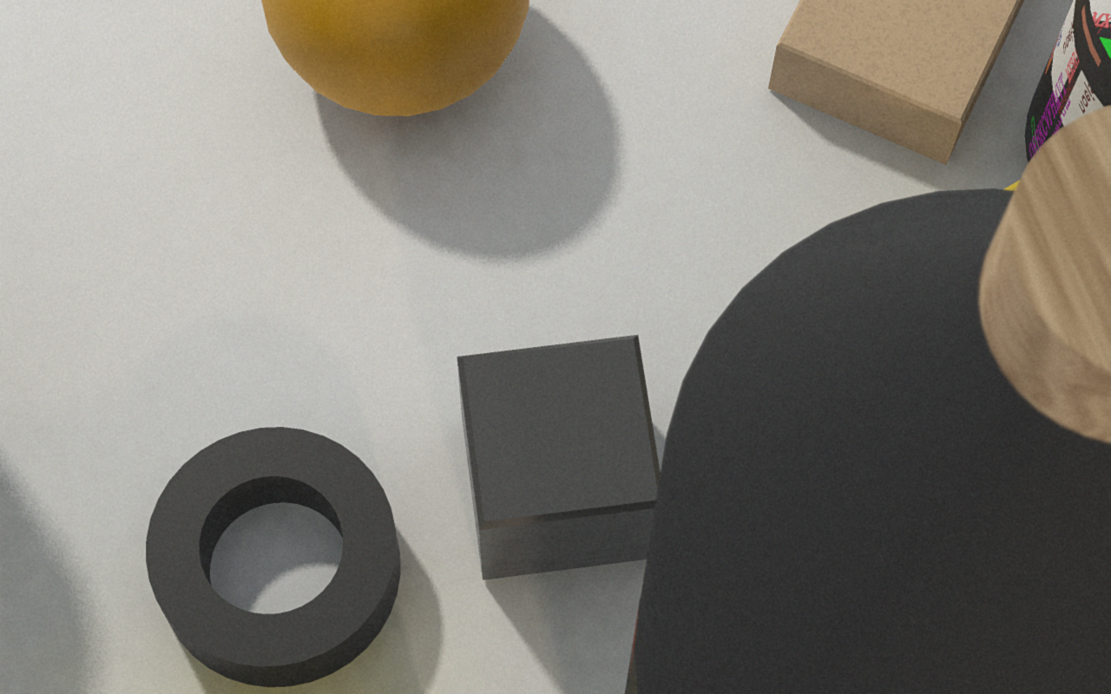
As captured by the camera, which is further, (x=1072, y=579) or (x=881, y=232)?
(x=881, y=232)

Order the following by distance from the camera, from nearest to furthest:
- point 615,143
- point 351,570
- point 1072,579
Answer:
1. point 1072,579
2. point 351,570
3. point 615,143

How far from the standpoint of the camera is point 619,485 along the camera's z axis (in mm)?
493

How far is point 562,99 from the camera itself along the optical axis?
1.882 ft

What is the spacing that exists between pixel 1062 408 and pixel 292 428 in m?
0.315

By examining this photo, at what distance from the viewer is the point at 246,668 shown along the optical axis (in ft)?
1.647

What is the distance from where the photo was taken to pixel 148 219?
56.0 centimetres

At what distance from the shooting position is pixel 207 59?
577 mm

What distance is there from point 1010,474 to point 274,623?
29.0 centimetres

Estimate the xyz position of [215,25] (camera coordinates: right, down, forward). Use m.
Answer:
(-0.086, -0.081, 0.581)

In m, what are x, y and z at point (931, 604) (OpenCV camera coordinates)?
(0.041, 0.028, 0.253)

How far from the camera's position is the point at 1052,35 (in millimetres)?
582

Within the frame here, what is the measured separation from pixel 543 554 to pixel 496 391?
40mm

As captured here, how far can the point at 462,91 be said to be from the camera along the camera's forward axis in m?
0.545

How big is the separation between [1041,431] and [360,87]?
1.072 ft

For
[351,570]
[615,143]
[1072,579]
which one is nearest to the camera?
[1072,579]

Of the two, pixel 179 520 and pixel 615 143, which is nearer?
pixel 179 520

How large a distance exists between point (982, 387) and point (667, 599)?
0.240ft

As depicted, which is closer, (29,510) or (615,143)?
(29,510)

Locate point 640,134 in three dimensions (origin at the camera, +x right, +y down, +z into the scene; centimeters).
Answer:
(2.1, -5.3, 57.0)

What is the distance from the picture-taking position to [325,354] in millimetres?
547

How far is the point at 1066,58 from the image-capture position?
0.520 metres

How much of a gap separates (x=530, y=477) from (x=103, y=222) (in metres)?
0.137
